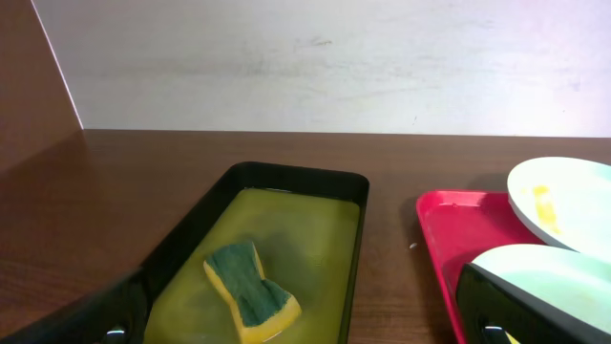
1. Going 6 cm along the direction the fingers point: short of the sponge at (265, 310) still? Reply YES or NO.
YES
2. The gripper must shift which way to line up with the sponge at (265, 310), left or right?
left
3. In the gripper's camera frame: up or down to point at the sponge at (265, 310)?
down
